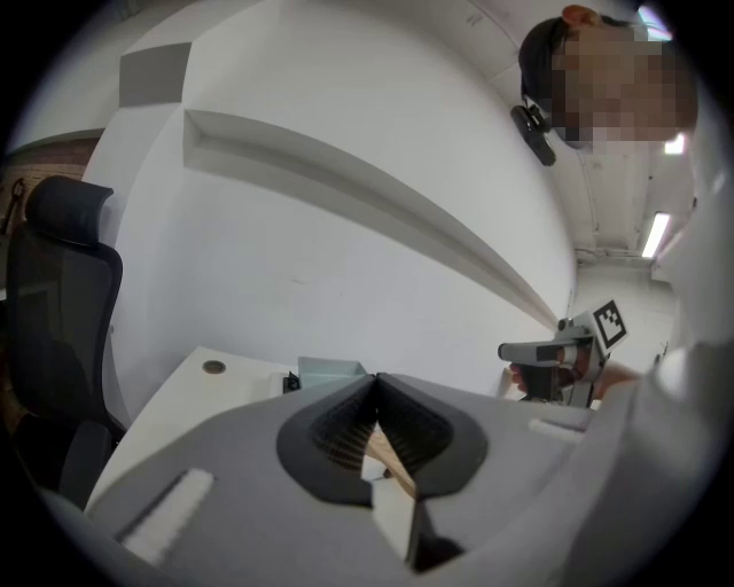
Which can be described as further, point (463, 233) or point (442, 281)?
point (442, 281)

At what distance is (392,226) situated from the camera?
717mm

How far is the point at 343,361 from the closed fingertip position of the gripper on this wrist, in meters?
0.333

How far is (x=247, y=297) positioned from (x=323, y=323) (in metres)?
0.299

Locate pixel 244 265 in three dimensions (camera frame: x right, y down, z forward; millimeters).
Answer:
(-419, -93, 517)

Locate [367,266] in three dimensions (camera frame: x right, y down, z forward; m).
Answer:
(0.001, -0.106, 0.698)

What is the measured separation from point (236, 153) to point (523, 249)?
163.3 cm

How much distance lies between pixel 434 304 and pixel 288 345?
714 mm

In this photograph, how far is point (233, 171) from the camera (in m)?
0.442

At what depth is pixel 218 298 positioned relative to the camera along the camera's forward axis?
491 millimetres

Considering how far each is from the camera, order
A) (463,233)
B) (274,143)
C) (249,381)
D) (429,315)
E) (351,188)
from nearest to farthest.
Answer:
(249,381) → (274,143) → (351,188) → (463,233) → (429,315)

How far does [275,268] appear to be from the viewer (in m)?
0.561

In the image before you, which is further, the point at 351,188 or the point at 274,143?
the point at 351,188

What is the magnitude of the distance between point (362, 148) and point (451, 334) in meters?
1.013

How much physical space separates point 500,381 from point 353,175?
87.44 inches

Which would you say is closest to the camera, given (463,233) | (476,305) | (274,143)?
(274,143)

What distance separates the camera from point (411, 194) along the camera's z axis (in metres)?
0.588

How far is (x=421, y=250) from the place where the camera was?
793 mm

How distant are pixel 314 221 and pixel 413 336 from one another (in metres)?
0.690

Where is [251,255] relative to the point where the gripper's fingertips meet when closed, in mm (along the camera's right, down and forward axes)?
(-404, -182, 411)

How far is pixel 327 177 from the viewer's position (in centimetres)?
57.8

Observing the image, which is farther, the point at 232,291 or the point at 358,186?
the point at 358,186

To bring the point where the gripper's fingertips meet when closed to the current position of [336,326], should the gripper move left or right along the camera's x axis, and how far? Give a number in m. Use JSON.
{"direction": "left", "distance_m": 0.131}

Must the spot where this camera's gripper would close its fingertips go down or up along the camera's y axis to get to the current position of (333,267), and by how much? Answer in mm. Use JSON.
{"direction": "up", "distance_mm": 147}

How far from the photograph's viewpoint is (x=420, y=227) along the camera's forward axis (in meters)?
0.774

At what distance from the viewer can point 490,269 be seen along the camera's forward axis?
1.032 meters

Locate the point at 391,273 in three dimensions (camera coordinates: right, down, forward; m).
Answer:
(0.106, -0.083, 0.746)
